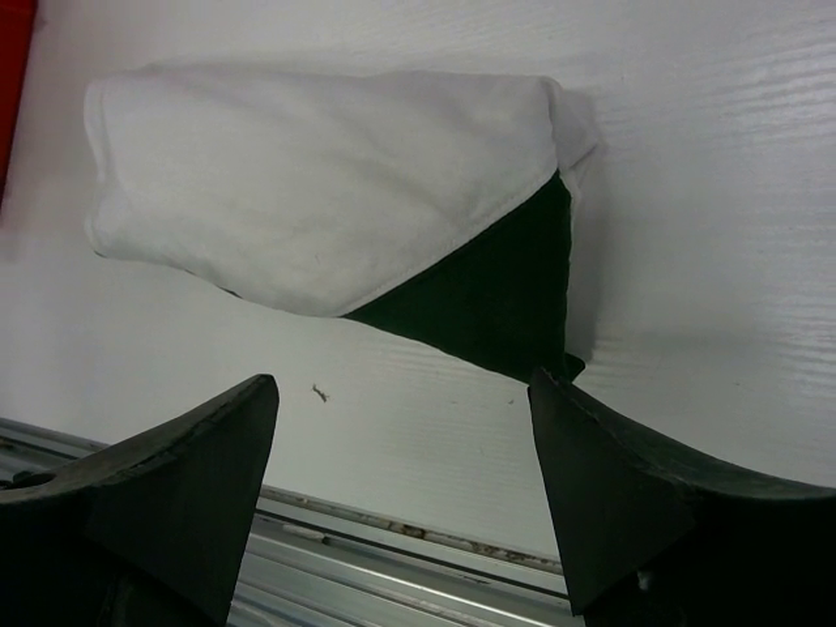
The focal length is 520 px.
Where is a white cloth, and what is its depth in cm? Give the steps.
Position in the image: (306, 192)
Edge pixels: (330, 316), (341, 75)
Span in pixels = sqrt((341 - 330)**2 + (316 - 75)**2) = 241 px
Physical span ~ 9.7 cm
Depth = focal length * physical span / span in pixels = 520 * 9.7 / 241 = 20.9 cm
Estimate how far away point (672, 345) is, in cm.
19.9
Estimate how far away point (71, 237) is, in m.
0.38
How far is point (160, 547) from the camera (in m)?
0.08
